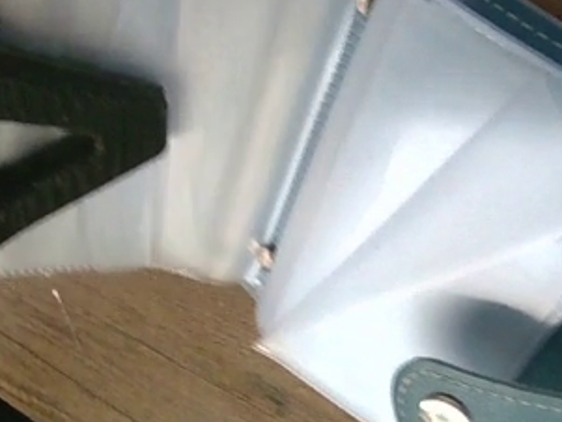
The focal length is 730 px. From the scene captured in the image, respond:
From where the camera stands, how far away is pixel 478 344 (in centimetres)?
14.0

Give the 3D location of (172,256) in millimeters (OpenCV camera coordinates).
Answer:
(-26, 11, 181)

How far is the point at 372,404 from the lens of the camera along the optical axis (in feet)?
0.539

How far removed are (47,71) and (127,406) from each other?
0.171 metres

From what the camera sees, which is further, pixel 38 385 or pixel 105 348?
pixel 38 385

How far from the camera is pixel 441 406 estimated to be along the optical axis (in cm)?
13.2

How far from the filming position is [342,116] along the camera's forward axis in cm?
14.3

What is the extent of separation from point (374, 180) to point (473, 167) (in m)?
0.022

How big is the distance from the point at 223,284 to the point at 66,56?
8.6 cm

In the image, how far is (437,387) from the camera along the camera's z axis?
13.2cm

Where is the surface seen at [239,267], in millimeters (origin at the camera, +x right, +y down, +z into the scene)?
(-10, 14, 183)

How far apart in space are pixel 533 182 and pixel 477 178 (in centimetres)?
1.0

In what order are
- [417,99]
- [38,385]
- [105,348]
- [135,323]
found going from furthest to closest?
[38,385] > [105,348] > [135,323] > [417,99]

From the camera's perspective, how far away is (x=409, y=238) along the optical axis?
14.1 centimetres

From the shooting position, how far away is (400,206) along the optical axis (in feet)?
0.460

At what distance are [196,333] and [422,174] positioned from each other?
0.374 feet

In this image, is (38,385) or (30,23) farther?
(38,385)

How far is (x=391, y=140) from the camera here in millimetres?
136

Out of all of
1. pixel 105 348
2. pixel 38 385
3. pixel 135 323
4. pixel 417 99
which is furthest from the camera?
pixel 38 385

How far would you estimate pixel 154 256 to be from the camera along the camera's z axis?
0.181m

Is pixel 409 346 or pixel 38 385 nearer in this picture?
pixel 409 346

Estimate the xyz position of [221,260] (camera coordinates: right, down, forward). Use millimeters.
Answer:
(-14, 12, 181)

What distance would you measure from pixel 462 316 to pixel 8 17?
0.101 m
